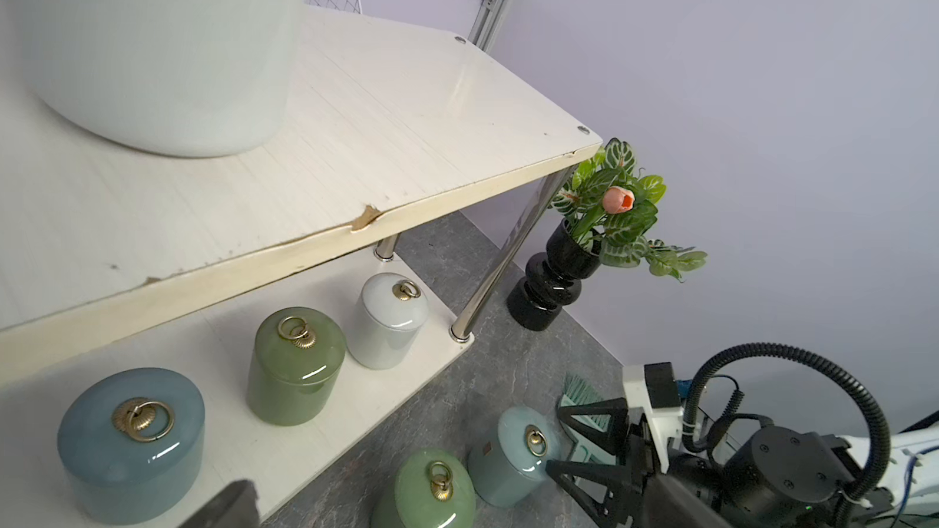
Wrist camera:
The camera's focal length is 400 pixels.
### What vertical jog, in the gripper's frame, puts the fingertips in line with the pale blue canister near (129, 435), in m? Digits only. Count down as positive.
0.099

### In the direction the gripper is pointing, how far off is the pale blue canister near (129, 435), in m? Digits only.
0.111

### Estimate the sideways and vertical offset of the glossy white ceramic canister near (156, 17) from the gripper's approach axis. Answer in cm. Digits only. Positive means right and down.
(-7.1, -9.7)

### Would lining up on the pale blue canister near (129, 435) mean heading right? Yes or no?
No

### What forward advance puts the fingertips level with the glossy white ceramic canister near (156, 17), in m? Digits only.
0.053

